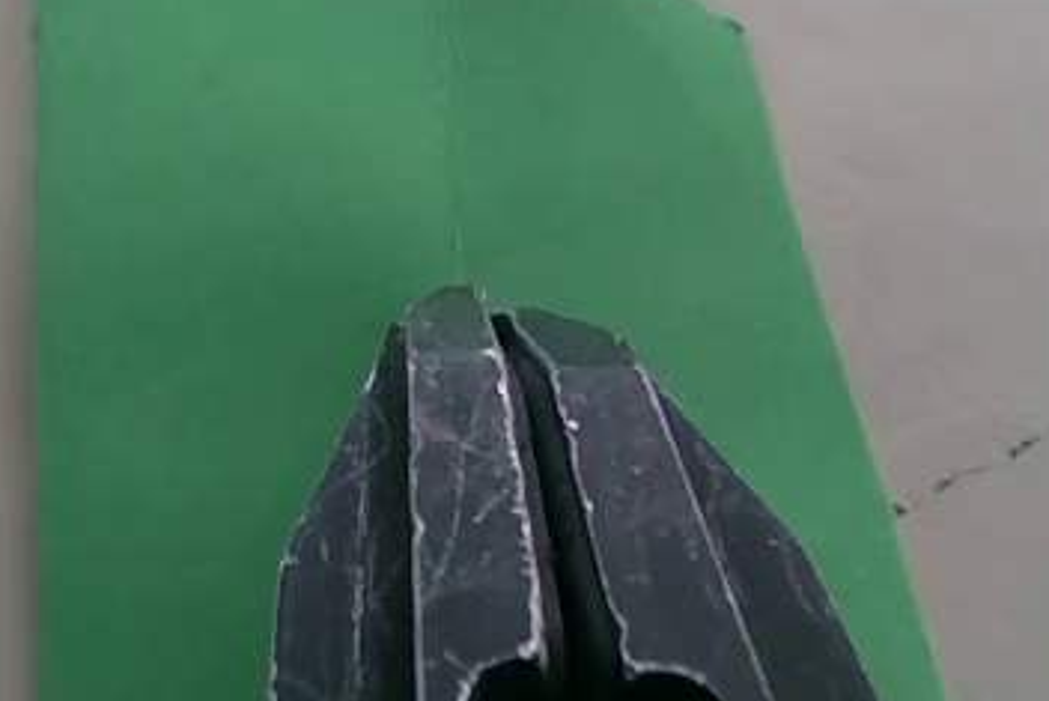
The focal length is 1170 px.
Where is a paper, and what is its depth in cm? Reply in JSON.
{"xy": [350, 82], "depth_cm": 11.8}
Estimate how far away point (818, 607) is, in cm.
6.3
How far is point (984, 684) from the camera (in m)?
0.092
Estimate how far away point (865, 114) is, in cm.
12.0
